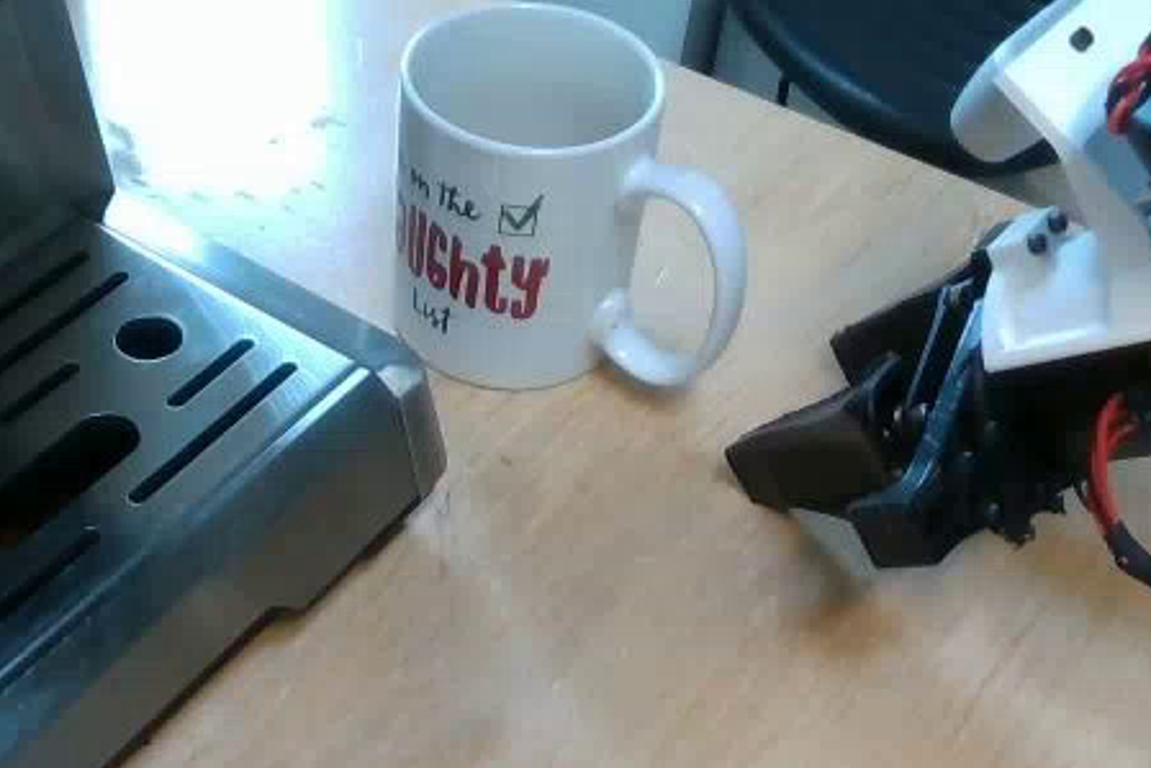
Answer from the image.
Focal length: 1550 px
the table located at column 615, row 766 observed depth	41.7 centimeters
the mug width (real)	9.9 centimeters
viewer distance to the mug	44.7 centimeters
